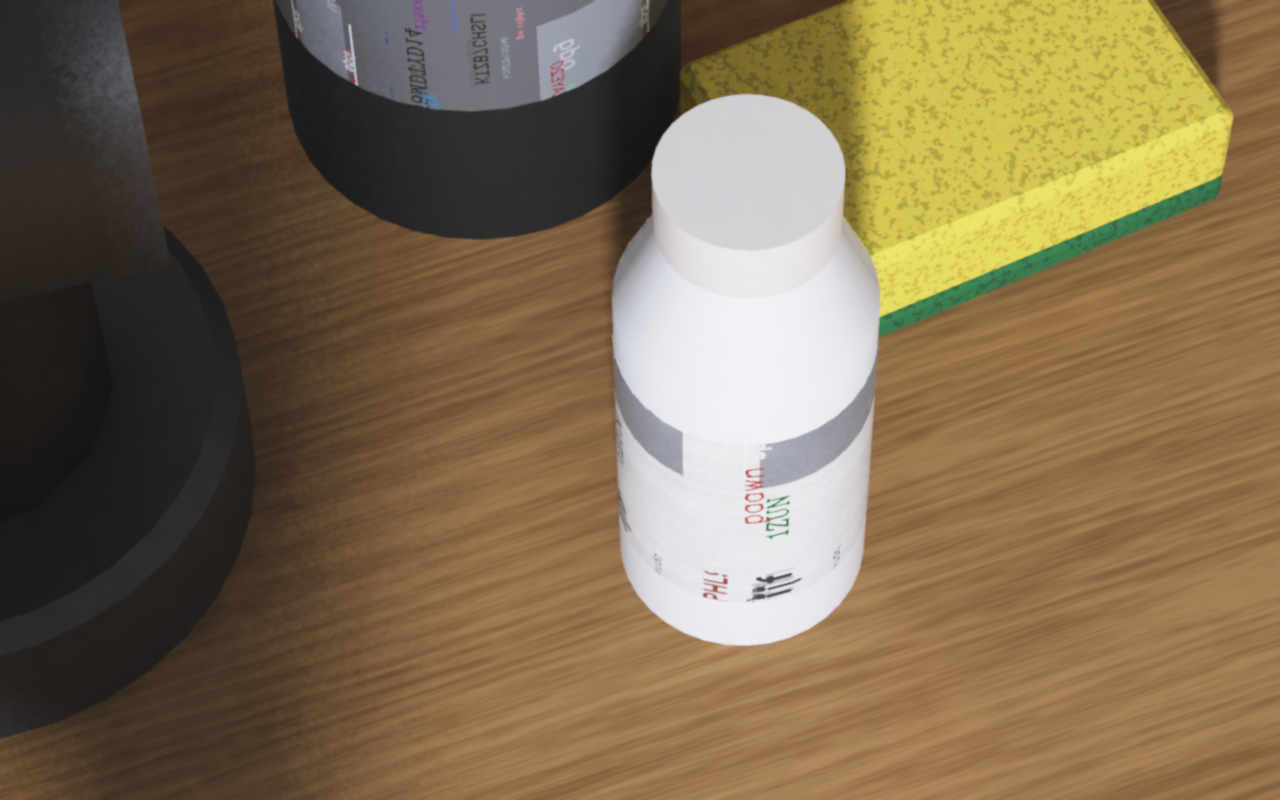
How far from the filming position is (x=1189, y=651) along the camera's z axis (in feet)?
2.29

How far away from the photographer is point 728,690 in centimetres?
69.4

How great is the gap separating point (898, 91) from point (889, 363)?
5.0 cm

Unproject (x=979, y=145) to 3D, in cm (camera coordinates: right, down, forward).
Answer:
(6.2, -4.6, 72.5)

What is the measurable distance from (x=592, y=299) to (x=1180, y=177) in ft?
0.36

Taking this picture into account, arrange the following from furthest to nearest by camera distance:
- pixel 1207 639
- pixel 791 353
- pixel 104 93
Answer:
pixel 1207 639
pixel 791 353
pixel 104 93

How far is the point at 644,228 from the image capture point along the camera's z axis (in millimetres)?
639

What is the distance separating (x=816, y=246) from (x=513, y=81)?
0.358 ft

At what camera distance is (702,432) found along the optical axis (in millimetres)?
643

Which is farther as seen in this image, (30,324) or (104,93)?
(30,324)

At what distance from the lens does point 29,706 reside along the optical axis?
26.78 inches

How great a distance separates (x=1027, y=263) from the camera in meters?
0.74

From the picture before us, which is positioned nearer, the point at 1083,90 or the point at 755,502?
the point at 755,502

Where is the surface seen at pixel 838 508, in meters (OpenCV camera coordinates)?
(0.034, 0.018, 0.673)

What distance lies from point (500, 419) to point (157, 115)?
0.317 ft

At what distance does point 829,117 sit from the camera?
0.73 m

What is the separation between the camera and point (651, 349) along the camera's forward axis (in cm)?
63.6
